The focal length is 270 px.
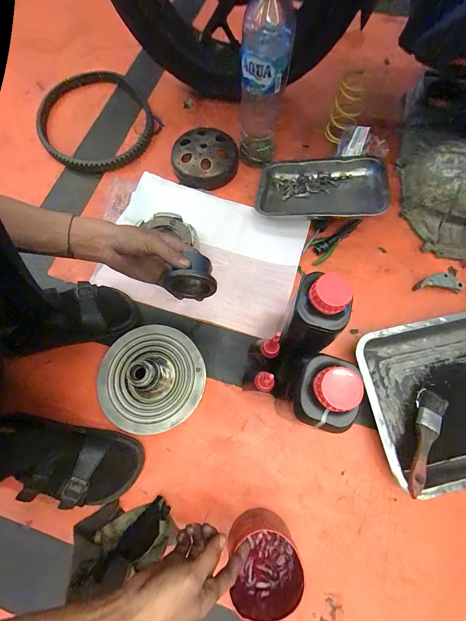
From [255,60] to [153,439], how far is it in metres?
0.68

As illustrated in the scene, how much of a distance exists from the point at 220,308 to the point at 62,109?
2.850 ft

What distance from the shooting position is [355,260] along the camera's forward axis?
1.906ft

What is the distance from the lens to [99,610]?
0.27 metres

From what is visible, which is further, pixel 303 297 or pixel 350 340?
pixel 350 340

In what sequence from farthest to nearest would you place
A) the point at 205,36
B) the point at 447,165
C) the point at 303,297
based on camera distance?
the point at 205,36 → the point at 447,165 → the point at 303,297

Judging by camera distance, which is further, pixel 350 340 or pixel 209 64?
pixel 209 64

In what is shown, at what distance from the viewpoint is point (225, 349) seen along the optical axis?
52.1cm

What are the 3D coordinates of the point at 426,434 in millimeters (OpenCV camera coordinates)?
(317, 203, 446)

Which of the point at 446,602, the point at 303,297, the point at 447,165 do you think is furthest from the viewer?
the point at 447,165

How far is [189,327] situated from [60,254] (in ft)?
0.82

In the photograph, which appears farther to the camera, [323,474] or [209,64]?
[209,64]

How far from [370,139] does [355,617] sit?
862 millimetres

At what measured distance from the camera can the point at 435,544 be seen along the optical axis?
41.6cm

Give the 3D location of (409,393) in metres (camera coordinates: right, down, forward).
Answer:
(0.317, 0.150, 0.489)

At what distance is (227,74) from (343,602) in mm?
1111

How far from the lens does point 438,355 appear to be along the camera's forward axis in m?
0.51

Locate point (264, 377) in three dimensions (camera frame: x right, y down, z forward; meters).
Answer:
(0.045, 0.096, 0.390)

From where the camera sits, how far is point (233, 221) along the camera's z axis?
611mm

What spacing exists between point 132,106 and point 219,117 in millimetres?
259

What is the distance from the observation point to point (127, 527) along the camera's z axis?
16.46 inches

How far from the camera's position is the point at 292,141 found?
0.72m

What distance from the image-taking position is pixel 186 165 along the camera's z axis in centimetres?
63.5
